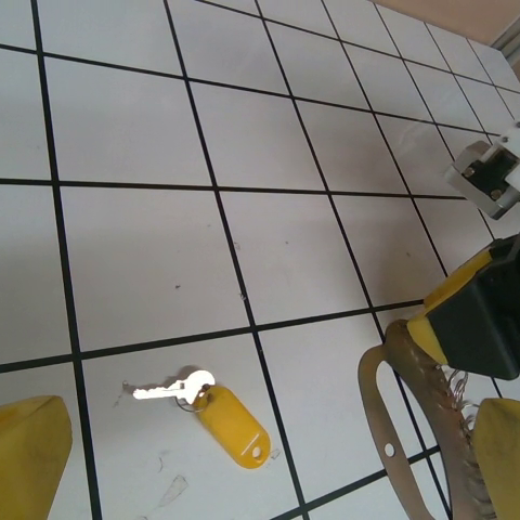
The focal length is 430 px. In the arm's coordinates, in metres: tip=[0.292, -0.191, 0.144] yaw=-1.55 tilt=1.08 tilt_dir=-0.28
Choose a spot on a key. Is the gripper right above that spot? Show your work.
Key: pixel (186, 389)
Spot straight below the gripper: (129, 469)
Gap right in the image ≈ 0.023 m
Gap up in the image ≈ 0.039 m
Image right, in the arm's axes = (cos(yaw), sin(yaw)) = (cos(-1.55), sin(-1.55)) = (0.021, -1.000)
Image up, in the arm's axes = (-sin(yaw), cos(yaw)) = (1.000, 0.021)
Move = gap right · image right + gap up · image up = 0.023 · (0.021, -1.000) + 0.039 · (1.000, 0.021) = (0.039, -0.022) m
Target = tip + move = (0.292, -0.191) + (0.039, -0.022) = (0.331, -0.213) m
Length of the move = √(0.039² + (-0.022)²) = 0.045 m
Lined up (within 0.02 m)? 0.045 ≥ 0.02, so no
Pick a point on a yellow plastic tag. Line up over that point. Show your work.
Yellow plastic tag: pixel (222, 414)
Spot straight below the gripper: (129, 469)
Gap right in the image ≈ 0.042 m
Gap up in the image ≈ 0.027 m
Image right, in the arm's axes = (cos(yaw), sin(yaw)) = (cos(-1.55), sin(-1.55)) = (0.021, -1.000)
Image up, in the arm's axes = (-sin(yaw), cos(yaw)) = (1.000, 0.021)
Move = gap right · image right + gap up · image up = 0.042 · (0.021, -1.000) + 0.027 · (1.000, 0.021) = (0.028, -0.041) m
Target = tip + move = (0.292, -0.191) + (0.028, -0.041) = (0.320, -0.232) m
Length of the move = √(0.028² + (-0.041)²) = 0.050 m
Lined up to begin with (within 0.02 m)? 0.050 ≥ 0.02, so no
